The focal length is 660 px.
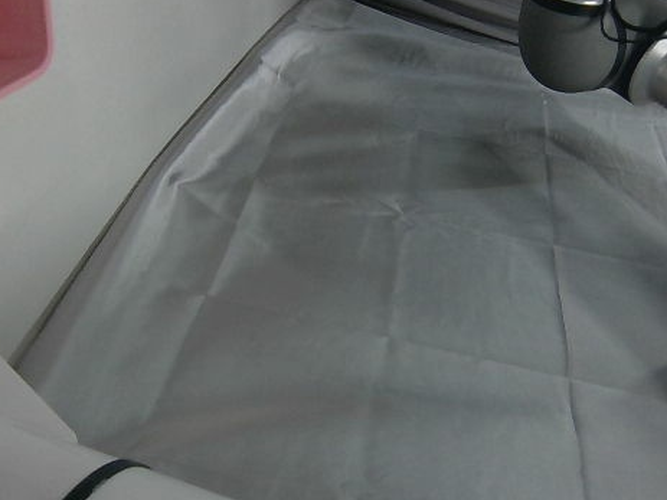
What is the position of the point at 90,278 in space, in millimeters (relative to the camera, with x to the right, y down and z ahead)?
(-236, 28, 633)

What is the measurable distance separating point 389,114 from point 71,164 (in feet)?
1.751

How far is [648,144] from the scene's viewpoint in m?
1.064

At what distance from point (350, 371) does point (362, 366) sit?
1.3 centimetres

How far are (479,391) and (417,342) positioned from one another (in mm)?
75

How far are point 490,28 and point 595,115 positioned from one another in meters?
0.288

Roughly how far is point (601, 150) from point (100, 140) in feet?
2.455

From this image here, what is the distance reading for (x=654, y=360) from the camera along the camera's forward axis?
0.708 meters

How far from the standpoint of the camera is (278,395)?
589mm

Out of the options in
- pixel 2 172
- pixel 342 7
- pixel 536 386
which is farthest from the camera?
pixel 342 7

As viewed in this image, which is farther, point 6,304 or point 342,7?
point 342,7

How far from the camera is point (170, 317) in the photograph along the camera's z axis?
63.5cm

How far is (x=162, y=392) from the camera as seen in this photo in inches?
22.62

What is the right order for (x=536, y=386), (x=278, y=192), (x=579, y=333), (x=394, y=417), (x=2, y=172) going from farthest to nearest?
1. (x=278, y=192)
2. (x=579, y=333)
3. (x=536, y=386)
4. (x=394, y=417)
5. (x=2, y=172)

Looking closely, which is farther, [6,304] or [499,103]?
[499,103]

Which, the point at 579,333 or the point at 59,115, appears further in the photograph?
the point at 579,333

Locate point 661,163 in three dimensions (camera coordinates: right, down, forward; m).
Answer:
(0.495, -0.131, 1.025)

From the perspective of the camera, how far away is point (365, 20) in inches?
46.89

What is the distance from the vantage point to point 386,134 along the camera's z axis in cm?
94.3

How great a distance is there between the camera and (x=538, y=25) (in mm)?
788

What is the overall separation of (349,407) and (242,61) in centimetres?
55.4

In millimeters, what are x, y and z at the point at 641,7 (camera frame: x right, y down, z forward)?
(369, -290, 811)

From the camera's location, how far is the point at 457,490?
1.819ft
